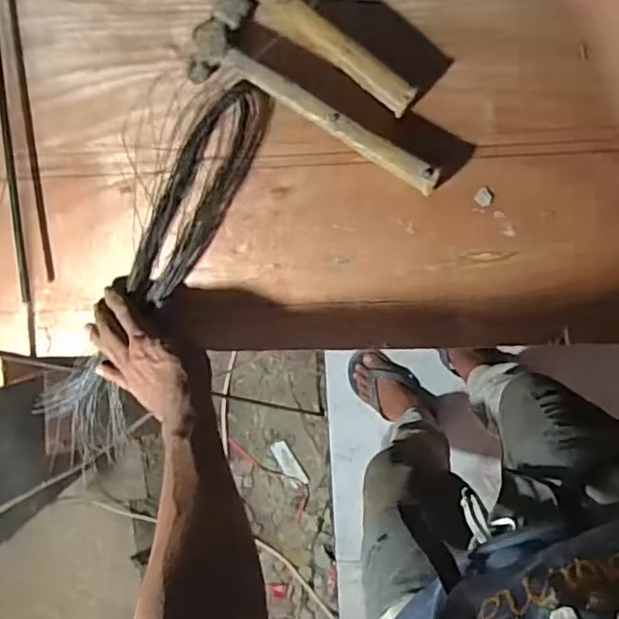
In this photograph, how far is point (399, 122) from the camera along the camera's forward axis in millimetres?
614

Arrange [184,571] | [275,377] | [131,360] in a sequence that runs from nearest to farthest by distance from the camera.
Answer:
[184,571]
[131,360]
[275,377]

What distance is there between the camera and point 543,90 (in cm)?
58.7

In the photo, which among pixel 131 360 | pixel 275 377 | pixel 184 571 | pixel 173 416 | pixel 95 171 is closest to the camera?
pixel 184 571

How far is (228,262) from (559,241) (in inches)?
13.48

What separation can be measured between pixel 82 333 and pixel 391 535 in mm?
413

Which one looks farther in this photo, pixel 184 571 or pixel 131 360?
pixel 131 360

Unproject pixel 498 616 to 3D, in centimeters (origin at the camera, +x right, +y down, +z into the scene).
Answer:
(10.3, 16.7, 31.4)

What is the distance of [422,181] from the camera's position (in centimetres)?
59.9

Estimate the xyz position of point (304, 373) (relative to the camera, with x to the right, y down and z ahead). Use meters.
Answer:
(-0.009, 0.158, 1.439)

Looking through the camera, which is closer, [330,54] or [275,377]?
[330,54]

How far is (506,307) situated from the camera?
62.9cm

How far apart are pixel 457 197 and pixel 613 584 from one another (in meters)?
0.416

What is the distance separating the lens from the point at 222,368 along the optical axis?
1.444m

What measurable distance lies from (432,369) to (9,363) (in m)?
0.931

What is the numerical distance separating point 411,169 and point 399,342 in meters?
0.190

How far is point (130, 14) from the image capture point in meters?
0.655

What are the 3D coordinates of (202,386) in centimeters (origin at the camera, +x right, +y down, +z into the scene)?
(-10.0, 7.4, 57.0)

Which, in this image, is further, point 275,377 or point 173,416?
point 275,377

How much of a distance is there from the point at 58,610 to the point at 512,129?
1583 mm

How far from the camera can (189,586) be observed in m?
0.398

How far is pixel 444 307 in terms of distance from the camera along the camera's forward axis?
0.638 m

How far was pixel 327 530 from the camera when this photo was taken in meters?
1.460
